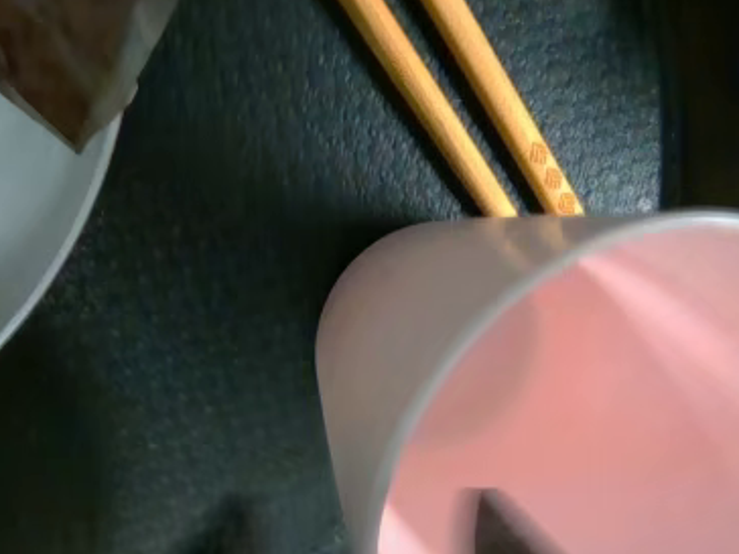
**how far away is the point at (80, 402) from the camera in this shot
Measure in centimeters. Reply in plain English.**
As far as I can tell, the point at (80, 402) is 14.5 cm from the camera.

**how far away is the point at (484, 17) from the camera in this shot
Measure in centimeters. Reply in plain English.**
The point at (484, 17) lies at roughly 15.3 cm from the camera.

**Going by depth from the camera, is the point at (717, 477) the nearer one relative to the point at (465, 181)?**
Yes.

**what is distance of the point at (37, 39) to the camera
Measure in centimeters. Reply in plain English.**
Seen from the camera, the point at (37, 39) lies at a depth of 10.5 cm.

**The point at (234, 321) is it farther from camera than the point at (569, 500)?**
Yes.

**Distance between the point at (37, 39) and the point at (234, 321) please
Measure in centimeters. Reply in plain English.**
distance from the point at (37, 39) to the point at (234, 321) is roughly 7.0 cm

